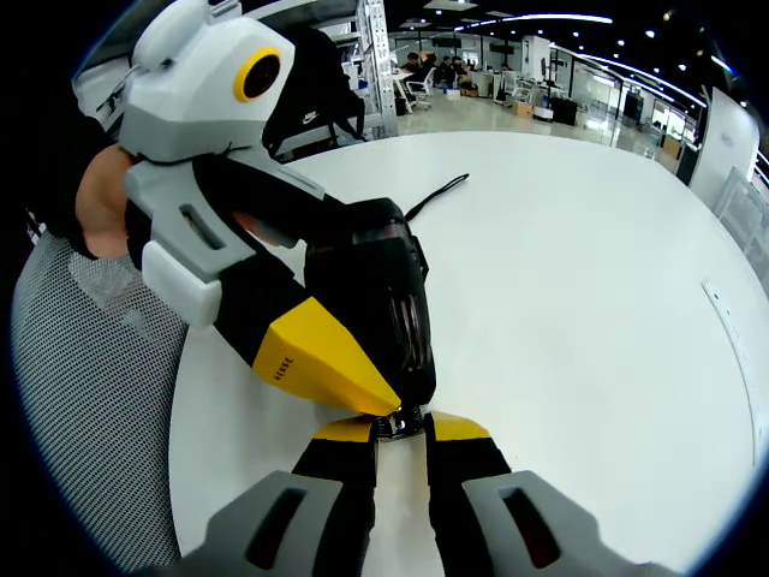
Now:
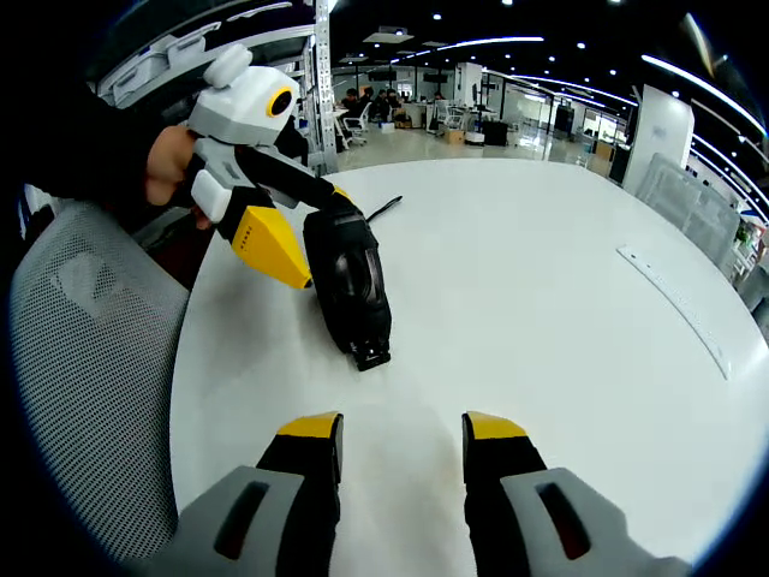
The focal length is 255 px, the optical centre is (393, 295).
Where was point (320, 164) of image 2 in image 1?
[378, 125]
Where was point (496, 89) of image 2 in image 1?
[565, 66]
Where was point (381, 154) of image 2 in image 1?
[446, 120]
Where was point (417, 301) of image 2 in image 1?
[475, 339]
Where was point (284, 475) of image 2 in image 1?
on the gripper
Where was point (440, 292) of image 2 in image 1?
[507, 329]
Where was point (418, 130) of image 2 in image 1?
[485, 99]
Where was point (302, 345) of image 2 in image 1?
hidden
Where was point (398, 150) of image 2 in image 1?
[464, 117]
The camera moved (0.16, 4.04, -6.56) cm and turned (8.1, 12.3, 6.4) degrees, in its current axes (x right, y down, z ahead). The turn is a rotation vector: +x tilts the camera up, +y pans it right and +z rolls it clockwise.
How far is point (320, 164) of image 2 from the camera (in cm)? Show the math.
Same point in image 1: (378, 125)
Lens distortion: too large to triangulate
Depth ≈ 87.8 cm
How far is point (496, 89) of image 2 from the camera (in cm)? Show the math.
Same point in image 1: (565, 66)
Lens distortion: too large to triangulate
Depth ≈ 386.2 cm
